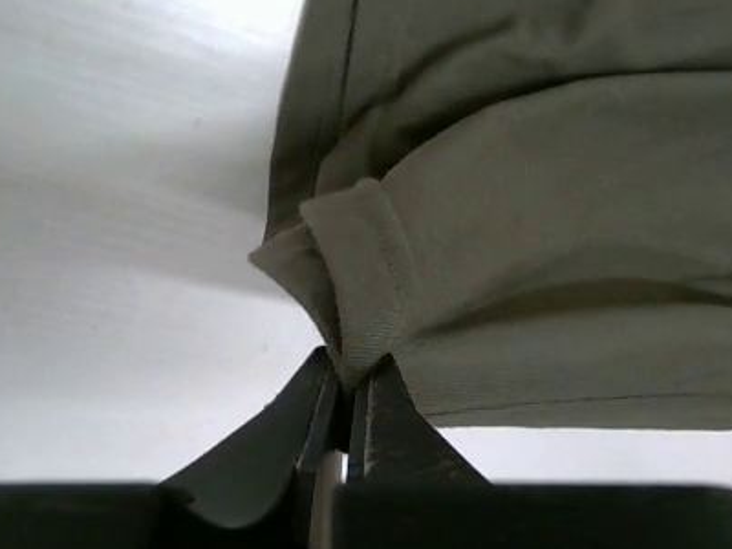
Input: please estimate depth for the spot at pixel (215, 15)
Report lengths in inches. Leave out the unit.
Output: 8
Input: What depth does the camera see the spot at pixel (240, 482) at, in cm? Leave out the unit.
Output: 8
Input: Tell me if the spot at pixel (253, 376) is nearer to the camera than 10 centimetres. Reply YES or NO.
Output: NO
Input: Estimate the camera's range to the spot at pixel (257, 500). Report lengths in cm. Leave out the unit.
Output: 7
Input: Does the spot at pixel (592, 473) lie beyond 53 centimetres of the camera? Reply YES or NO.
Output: NO
